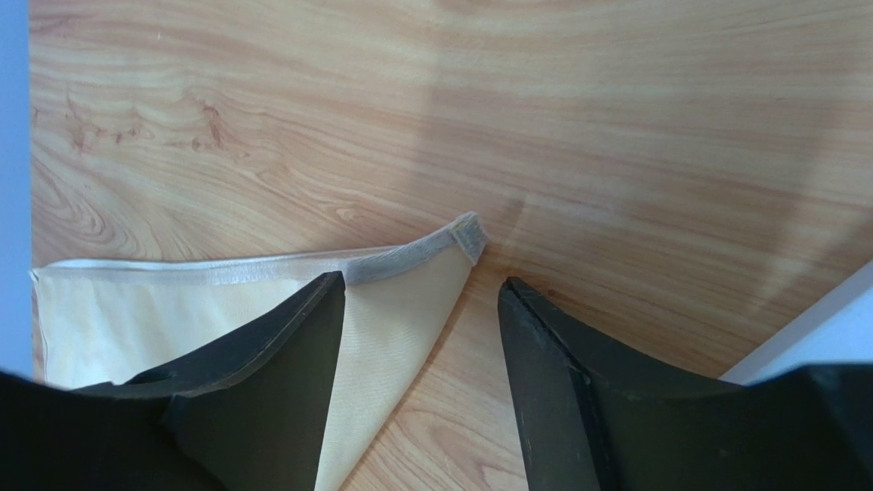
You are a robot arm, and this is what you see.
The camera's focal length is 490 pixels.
### Is the fabric near 131,313 still farther away than 4 centimeters along the line the tool tip is pointing? (yes/no)
Yes.

### Can you see if the fabric near 131,313 is left of the fingertips? (yes/no)
Yes.

